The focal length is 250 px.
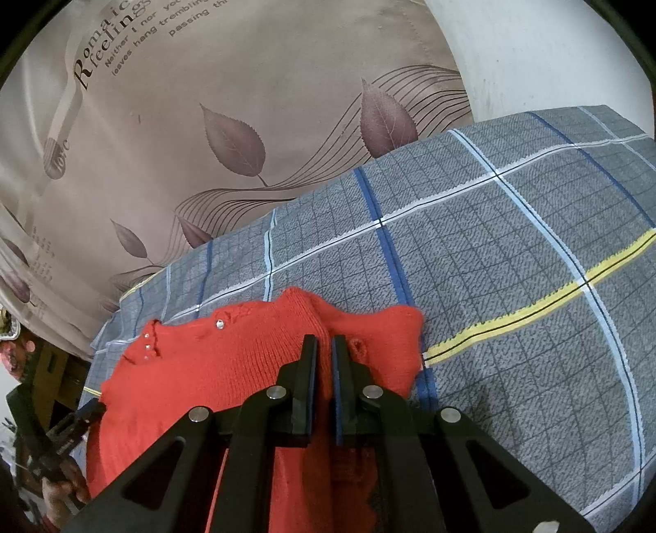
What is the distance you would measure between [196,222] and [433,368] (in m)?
0.33

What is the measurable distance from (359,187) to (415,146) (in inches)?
2.78

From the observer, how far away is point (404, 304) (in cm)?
13.7

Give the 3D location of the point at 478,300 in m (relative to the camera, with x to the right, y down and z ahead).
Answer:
(0.078, 0.012, 0.114)

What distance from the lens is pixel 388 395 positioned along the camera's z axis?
7.3cm

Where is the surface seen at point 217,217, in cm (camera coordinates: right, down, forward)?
(-14.2, -7.7, 29.8)

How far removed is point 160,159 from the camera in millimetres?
219

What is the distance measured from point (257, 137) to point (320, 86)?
7.9 cm

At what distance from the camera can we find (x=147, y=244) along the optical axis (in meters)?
0.34

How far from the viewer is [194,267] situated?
30.6cm

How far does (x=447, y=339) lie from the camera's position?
0.364ft

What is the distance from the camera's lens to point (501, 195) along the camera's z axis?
0.14m

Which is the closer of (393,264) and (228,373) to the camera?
(228,373)

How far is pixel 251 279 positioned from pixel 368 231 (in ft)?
0.38

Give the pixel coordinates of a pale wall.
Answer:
(533, 53)

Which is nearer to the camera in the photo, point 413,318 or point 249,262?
point 413,318

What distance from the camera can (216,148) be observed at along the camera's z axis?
217 mm

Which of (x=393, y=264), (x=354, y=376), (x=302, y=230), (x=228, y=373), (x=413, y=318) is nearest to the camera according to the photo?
(x=354, y=376)
